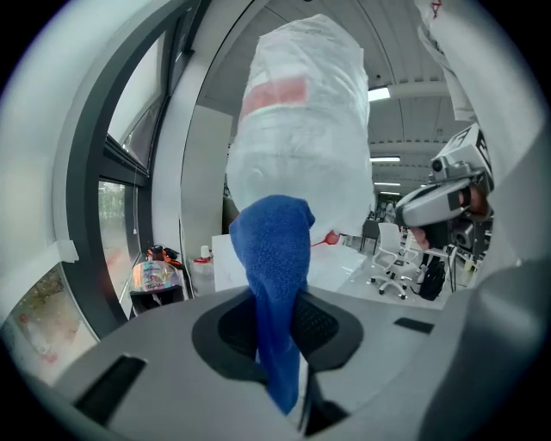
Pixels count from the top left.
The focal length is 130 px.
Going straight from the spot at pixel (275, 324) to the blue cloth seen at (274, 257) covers 49 mm.
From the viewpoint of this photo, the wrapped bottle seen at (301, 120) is 133 mm away.
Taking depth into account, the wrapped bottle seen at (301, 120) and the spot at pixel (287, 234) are 140 mm apart.
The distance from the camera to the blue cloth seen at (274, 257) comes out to 85 mm.
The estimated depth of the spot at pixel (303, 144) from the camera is 139 mm.
